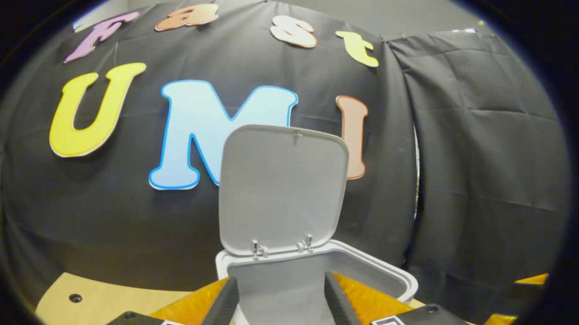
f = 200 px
Find the difference in distance from the camera, the spot at pixel 171,127 versus the spot at pixel 370,302.
Roughly 35.9 centimeters.
Give me the range from the camera to the spot at pixel 126,155.
Roughly 39.0 centimeters.
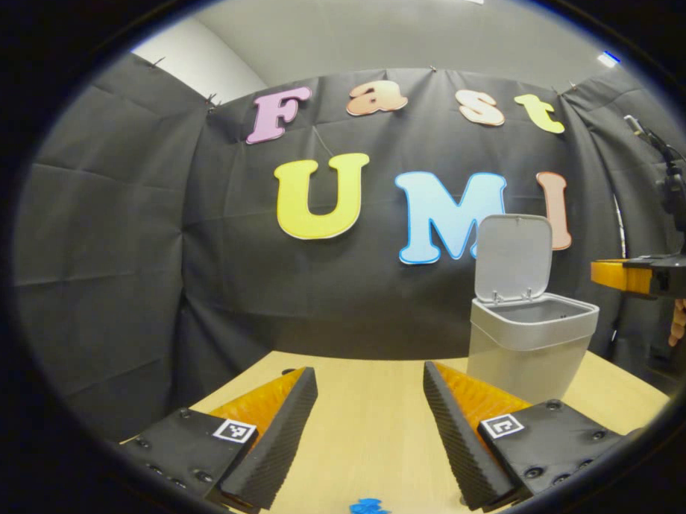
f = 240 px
Give me the range from the camera to the spot at pixel 373,194.
Roughly 78.2 centimeters.
